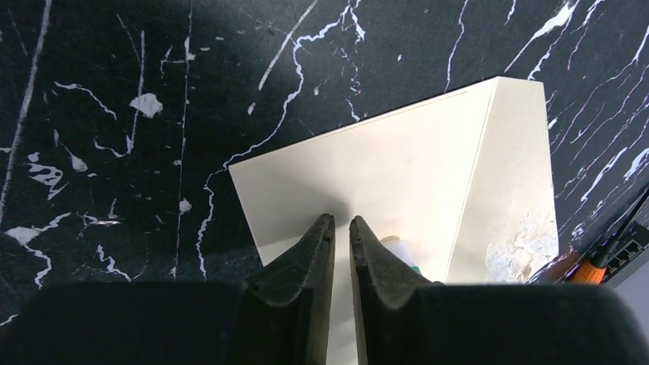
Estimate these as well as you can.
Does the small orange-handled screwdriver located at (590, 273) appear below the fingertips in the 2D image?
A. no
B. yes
B.
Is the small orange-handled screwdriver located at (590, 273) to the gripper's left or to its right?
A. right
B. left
A.
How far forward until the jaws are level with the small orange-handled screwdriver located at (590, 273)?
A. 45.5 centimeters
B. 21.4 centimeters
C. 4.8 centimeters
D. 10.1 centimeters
D.
